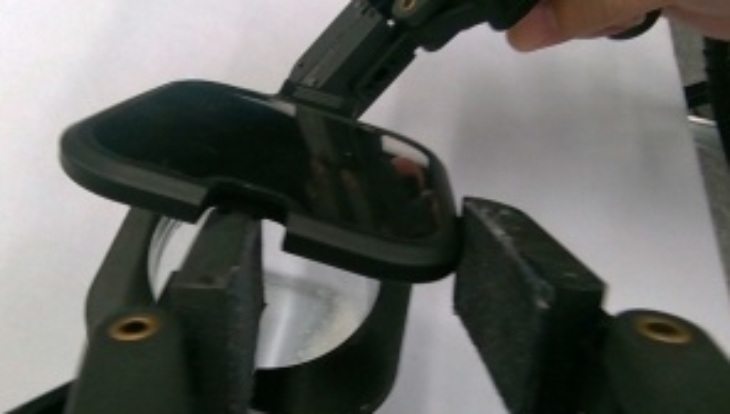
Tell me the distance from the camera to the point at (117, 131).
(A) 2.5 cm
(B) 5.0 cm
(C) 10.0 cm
C
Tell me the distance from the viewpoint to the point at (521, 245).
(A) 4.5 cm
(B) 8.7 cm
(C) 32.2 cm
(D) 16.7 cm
B
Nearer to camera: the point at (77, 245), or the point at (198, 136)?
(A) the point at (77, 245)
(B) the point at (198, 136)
B
